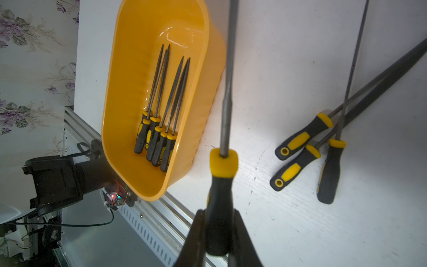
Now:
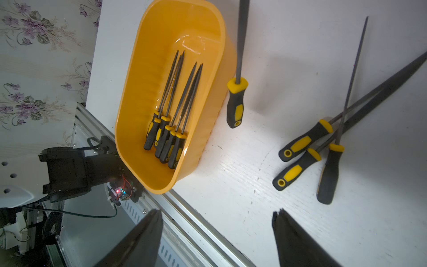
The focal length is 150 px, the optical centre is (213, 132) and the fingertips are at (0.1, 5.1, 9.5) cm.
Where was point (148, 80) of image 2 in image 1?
[134, 79]
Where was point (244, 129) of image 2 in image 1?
[238, 127]
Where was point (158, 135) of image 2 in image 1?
[149, 137]
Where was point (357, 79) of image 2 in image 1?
[359, 67]
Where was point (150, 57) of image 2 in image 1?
[133, 53]
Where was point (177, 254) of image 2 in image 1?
[174, 255]
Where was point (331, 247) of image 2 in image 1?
[333, 247]
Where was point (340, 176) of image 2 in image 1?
[342, 173]
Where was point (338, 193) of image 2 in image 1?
[340, 191]
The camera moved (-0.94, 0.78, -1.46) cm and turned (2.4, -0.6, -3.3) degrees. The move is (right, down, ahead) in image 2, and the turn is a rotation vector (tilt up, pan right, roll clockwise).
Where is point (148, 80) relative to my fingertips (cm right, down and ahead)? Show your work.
Same point in image 1: (134, 79)
Lens distortion: small
Corrected for the turn = (134, 79) rotated by (-2.4, 0.6, 3.3) degrees = (140, 82)
Disparity in x = 140 - 148 = -8 px, too small to triangulate
Estimated depth ≈ 28.0 cm
Right of the camera ≈ -12.2 cm
Down from the camera ≈ -9.0 cm
From the fingertips = (right, down, depth) - fingertips = (-12.2, -9.0, 28.0) - (0.1, 5.1, 9.5) = (-12.3, -14.1, 18.5) cm
Between the fingers? no
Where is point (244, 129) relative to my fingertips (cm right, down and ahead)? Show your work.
Same point in image 1: (238, 127)
Lens distortion: small
Corrected for the turn = (238, 127) rotated by (-2.4, 0.6, 3.3) degrees = (240, 135)
Disparity in y = 135 - 129 = 6 px, too small to triangulate
Estimated depth ≈ 21.7 cm
Right of the camera = (x - centre x) × depth / focal length = (244 - 213) × 21.7 / 150 = 4.5 cm
Down from the camera = (y - centre y) × depth / focal length = (129 - 132) × 21.7 / 150 = -0.4 cm
From the fingertips = (right, down, depth) - fingertips = (4.5, -0.4, 21.7) - (0.1, 5.1, 9.5) = (4.4, -5.5, 12.2) cm
Between the fingers? no
